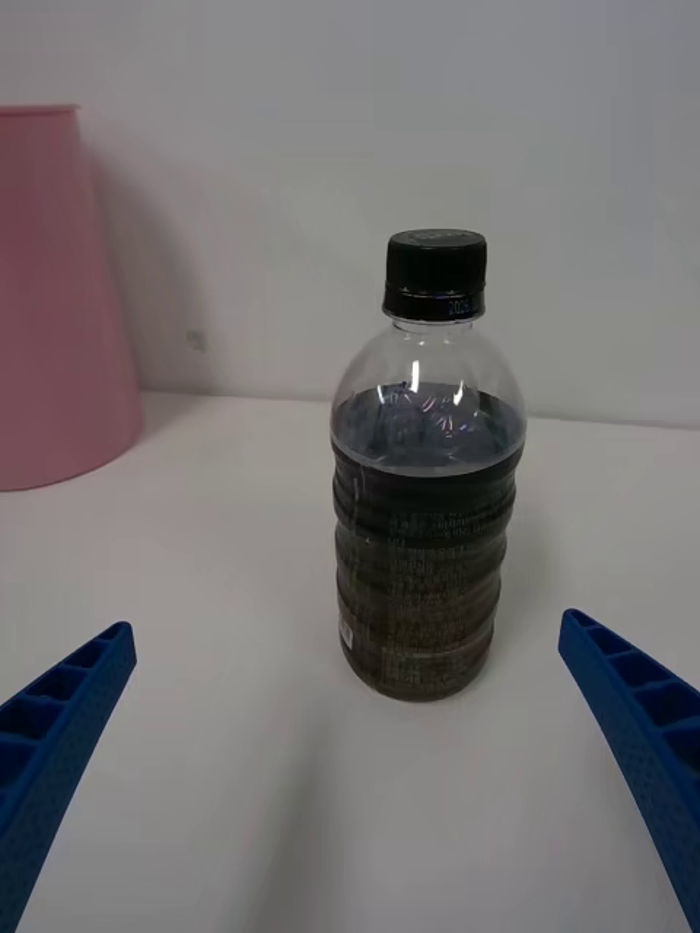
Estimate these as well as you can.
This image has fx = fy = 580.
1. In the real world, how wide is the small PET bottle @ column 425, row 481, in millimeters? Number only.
63
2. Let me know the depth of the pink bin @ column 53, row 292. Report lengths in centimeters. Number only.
35.2
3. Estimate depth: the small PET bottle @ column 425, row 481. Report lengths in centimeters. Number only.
18.3
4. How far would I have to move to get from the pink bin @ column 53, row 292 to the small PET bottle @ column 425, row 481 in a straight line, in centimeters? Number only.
29.0
